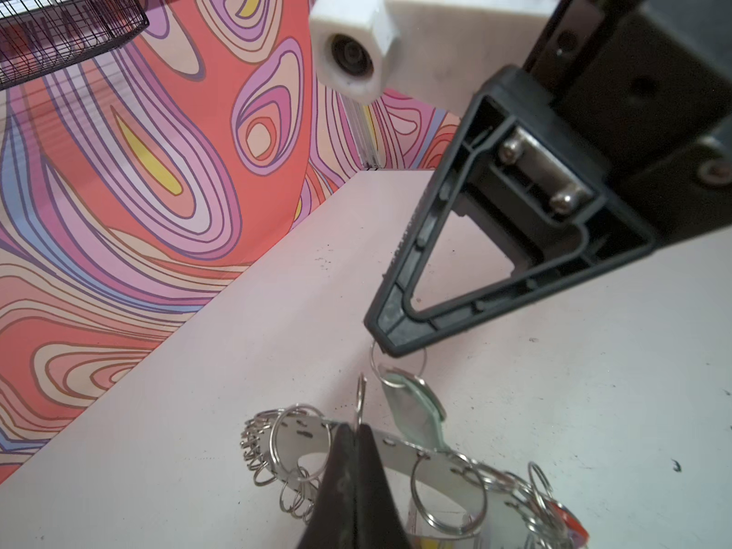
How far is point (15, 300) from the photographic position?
0.429m

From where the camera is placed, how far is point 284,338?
443 millimetres

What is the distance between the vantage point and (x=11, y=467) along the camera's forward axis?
1.479 feet

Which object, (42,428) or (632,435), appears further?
(42,428)

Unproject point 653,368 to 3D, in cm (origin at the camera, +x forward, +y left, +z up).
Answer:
(27.0, -24.0, -7.4)

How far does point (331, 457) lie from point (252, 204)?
0.654 m

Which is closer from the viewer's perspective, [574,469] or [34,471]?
[574,469]

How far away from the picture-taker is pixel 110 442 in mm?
410

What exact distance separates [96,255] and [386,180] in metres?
0.567

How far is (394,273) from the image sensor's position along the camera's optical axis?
9.5 cm

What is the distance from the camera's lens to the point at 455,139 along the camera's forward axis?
0.322 feet

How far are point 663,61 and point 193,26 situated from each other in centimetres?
68.1

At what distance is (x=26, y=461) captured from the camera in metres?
0.463

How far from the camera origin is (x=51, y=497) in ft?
1.231

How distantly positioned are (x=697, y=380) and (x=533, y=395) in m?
0.116

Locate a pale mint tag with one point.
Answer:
(411,408)

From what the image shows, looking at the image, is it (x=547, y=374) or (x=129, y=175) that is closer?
(x=547, y=374)

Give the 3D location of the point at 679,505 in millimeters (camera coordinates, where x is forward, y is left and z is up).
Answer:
(210, -201, -139)
